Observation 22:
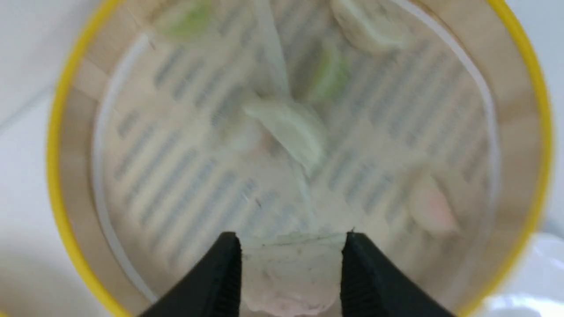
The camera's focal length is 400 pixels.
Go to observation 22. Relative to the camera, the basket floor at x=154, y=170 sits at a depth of 0.223 meters.
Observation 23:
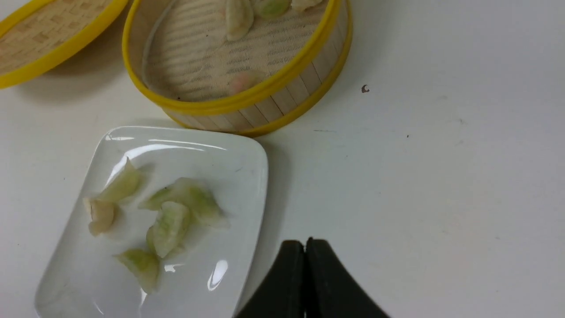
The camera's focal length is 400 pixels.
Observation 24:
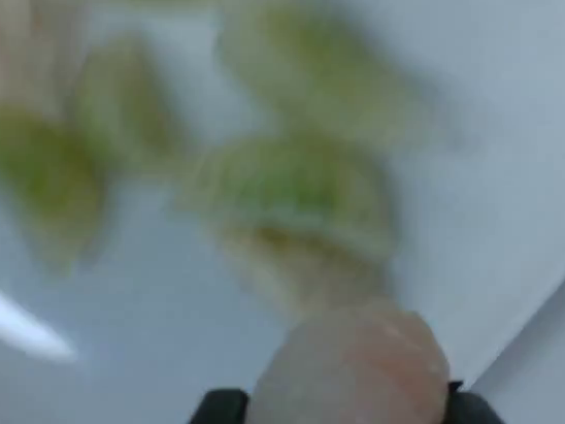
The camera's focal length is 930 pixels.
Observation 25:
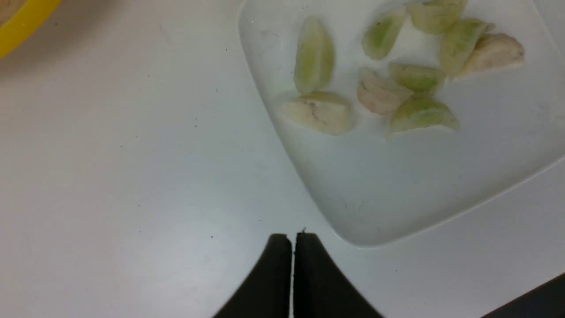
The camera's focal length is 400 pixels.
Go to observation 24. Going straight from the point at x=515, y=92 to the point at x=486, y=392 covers 0.079 meters.
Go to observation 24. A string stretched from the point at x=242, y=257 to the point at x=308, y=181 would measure 0.033 meters.
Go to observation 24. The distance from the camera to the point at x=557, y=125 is 0.222 meters.
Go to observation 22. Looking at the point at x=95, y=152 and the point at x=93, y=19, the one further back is the point at x=95, y=152.
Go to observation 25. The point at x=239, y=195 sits 0.329 meters from the camera.
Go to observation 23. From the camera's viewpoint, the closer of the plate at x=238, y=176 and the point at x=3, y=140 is the plate at x=238, y=176.
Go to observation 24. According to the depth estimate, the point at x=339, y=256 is 0.236 meters from the camera.
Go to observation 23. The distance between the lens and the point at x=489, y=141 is 0.365 meters.
